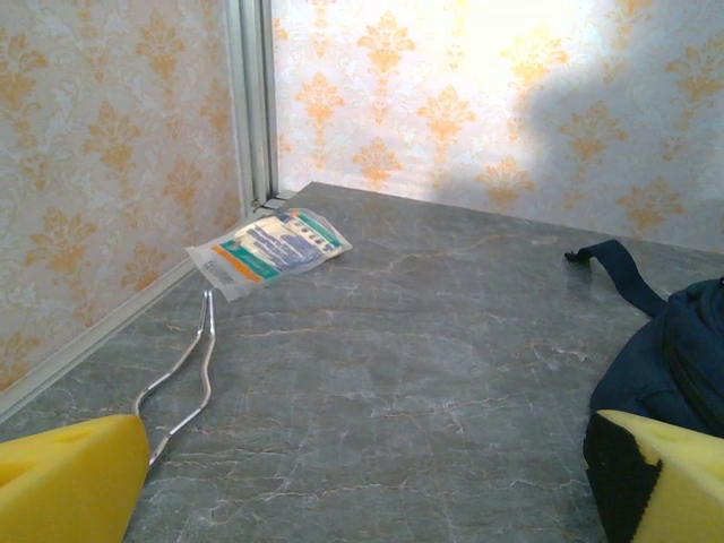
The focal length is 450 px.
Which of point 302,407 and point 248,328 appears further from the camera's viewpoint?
point 248,328

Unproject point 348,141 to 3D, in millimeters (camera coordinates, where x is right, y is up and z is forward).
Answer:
(-9, 152, 518)

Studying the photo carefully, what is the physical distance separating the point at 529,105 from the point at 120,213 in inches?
15.56

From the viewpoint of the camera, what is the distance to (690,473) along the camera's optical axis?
6.5cm

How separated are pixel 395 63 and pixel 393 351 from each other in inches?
12.45

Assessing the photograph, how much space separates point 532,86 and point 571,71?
0.117 ft

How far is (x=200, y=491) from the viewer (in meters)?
0.207

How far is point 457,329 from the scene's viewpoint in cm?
31.7

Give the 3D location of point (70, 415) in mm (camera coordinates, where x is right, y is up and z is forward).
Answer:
(-156, -78, 240)

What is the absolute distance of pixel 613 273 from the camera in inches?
14.59

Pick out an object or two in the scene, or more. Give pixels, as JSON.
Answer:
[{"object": "bent wire", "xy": [208, 385]}]

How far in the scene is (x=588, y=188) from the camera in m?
0.454

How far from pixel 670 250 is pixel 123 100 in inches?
20.54

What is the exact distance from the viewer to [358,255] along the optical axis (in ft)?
1.328

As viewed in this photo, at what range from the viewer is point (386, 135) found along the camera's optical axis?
1.639 feet

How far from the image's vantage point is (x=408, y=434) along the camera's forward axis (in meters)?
0.240

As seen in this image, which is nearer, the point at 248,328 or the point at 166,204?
the point at 248,328

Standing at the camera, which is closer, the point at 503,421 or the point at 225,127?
the point at 503,421
